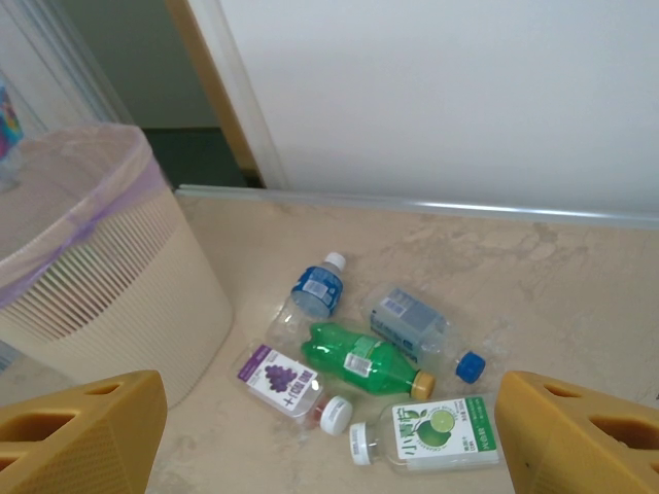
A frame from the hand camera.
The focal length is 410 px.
Turn the photo upside down with a half-turn. Is the green bottle @ x=365, y=360 then to the left or right of the blue cap @ x=470, y=369?
Right
To move the blue cap @ x=470, y=369 onto the spot of the green bottle @ x=365, y=360 by the shortest path, which way does it go in the image, right or left?
Left
